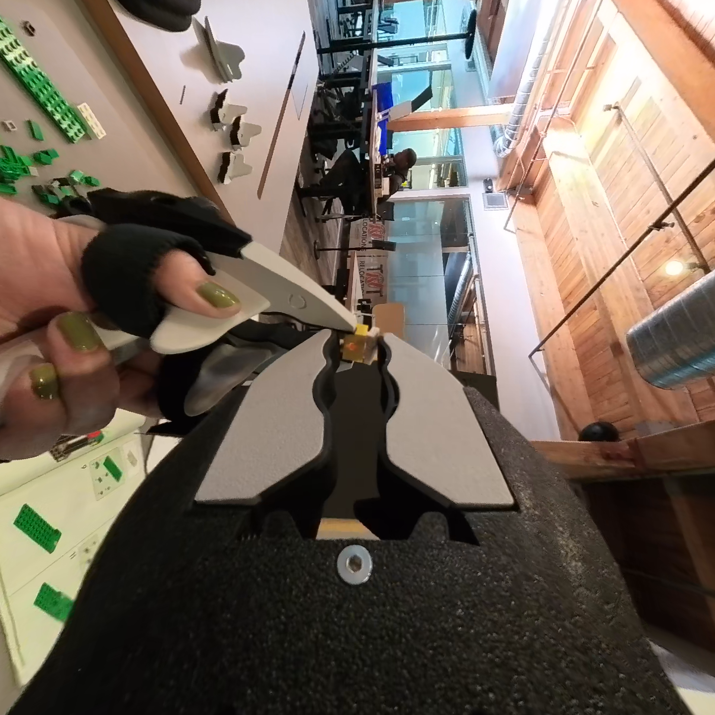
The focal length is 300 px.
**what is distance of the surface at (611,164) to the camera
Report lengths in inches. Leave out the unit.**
131.4

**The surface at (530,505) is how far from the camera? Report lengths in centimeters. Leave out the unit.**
6.2

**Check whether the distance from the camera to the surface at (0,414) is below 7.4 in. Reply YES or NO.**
YES

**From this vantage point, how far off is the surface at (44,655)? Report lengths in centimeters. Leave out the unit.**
32.2

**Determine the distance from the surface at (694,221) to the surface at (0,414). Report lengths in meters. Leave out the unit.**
3.843

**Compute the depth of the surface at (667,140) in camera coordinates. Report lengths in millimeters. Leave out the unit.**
2667

